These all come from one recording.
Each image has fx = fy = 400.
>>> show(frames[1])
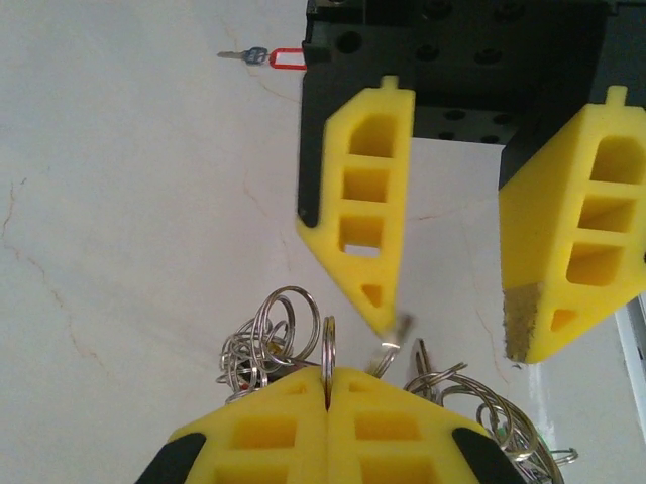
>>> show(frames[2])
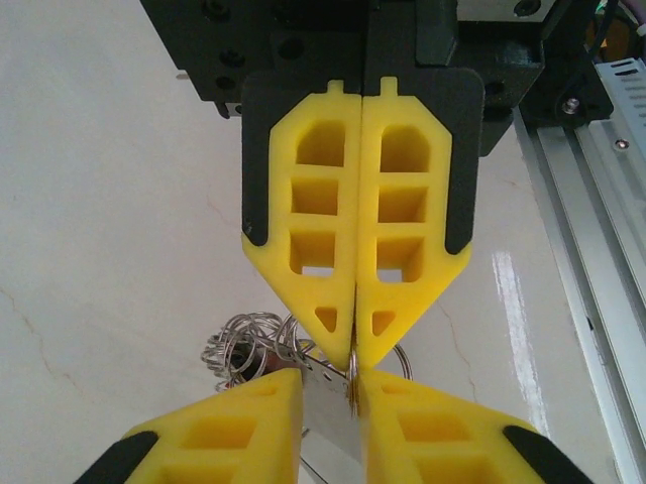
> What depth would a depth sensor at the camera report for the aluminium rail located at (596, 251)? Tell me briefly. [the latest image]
Roughly 27.9 centimetres from the viewpoint.
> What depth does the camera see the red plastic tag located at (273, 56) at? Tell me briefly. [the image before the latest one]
39.8 centimetres or so.
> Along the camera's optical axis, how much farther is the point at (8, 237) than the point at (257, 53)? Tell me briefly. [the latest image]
Roughly 24.5 centimetres farther from the camera.
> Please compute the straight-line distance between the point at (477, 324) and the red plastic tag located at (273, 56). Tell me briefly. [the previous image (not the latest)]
Somewhere around 31.6 centimetres.
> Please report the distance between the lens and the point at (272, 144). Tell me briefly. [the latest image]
8.6 centimetres from the camera.
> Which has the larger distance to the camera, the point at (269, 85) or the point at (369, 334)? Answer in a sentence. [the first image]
The farther one is the point at (269, 85).
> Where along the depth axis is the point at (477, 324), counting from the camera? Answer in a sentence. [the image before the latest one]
The camera is 26.1 centimetres from the point at (477, 324).
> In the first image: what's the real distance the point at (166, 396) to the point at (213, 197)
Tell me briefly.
roughly 15.6 centimetres
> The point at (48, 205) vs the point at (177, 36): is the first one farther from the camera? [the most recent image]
Yes.
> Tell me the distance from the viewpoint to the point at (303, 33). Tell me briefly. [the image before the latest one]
41.2 centimetres or so.
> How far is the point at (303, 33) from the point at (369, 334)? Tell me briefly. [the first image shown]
Straight line: 32.0 centimetres.
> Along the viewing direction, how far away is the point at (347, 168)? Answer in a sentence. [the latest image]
The point at (347, 168) sits about 8.6 centimetres away.
